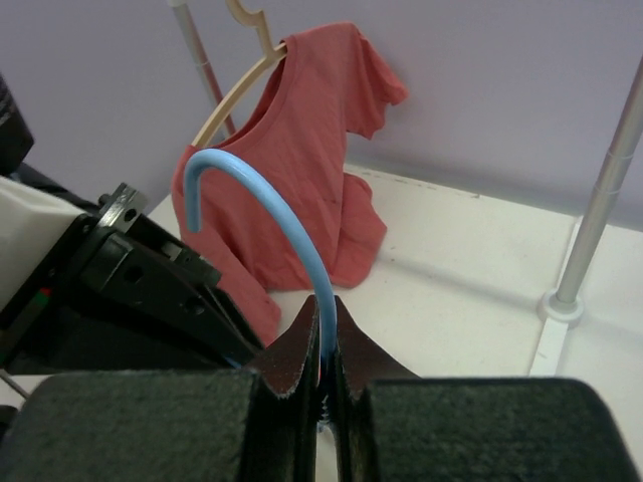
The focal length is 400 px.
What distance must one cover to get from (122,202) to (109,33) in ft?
2.628

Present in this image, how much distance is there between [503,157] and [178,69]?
0.741m

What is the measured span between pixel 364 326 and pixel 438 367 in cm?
12.9

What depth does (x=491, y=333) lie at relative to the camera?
0.590 metres

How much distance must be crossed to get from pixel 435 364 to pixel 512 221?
12.28 inches

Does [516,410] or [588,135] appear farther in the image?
[588,135]

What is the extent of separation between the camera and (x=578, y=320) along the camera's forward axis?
57.2 centimetres

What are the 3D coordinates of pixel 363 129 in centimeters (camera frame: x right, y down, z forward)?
(6.6, -23.2, 77.5)

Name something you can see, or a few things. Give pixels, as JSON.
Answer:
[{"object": "thin light-blue wire hanger", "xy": [297, 223]}]

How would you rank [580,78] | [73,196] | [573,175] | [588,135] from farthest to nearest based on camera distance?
[573,175]
[588,135]
[580,78]
[73,196]

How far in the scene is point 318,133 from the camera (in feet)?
1.995

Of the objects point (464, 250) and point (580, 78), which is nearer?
point (580, 78)

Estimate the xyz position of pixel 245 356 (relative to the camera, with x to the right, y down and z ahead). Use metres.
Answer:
(-0.040, 0.053, 0.190)

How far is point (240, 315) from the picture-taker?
232 millimetres

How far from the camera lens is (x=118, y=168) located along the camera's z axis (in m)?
0.856

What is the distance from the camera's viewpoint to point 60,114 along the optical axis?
73.0 centimetres

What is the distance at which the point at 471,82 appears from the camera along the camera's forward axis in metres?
0.648

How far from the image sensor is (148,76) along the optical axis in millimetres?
855
